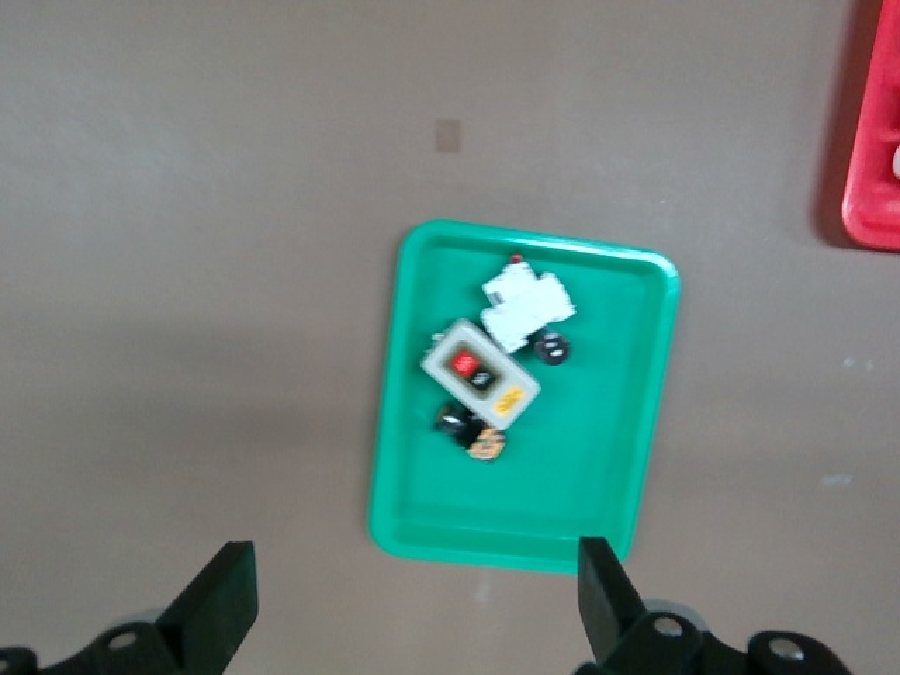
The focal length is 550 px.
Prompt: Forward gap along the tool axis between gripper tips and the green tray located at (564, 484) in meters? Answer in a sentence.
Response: That'd be 0.391 meters.

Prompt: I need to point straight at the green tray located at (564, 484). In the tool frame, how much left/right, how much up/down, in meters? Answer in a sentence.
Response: Go 0.124 meters right and 0.119 meters down.

